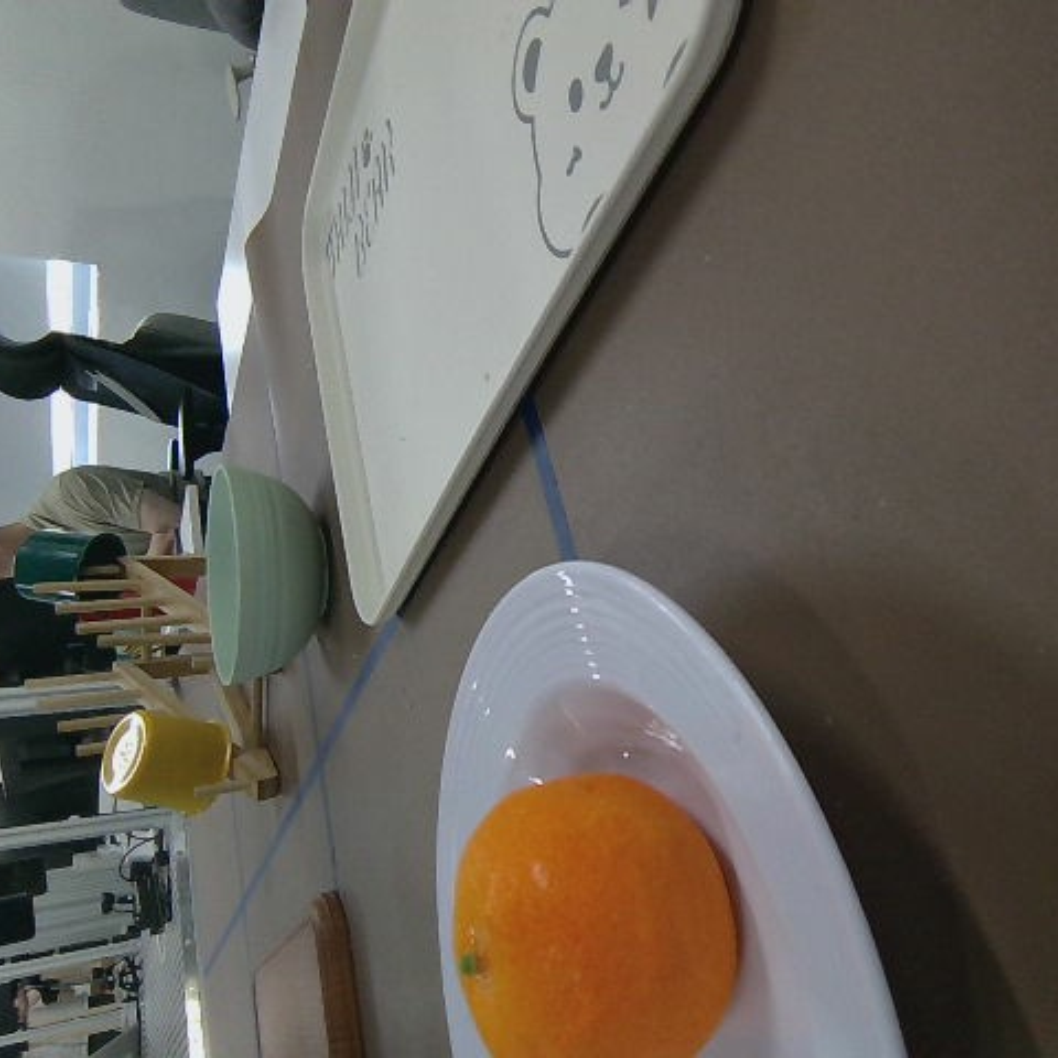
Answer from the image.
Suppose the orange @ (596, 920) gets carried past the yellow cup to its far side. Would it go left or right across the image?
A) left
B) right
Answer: A
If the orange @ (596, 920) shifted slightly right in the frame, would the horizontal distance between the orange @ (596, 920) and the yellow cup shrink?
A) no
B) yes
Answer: A
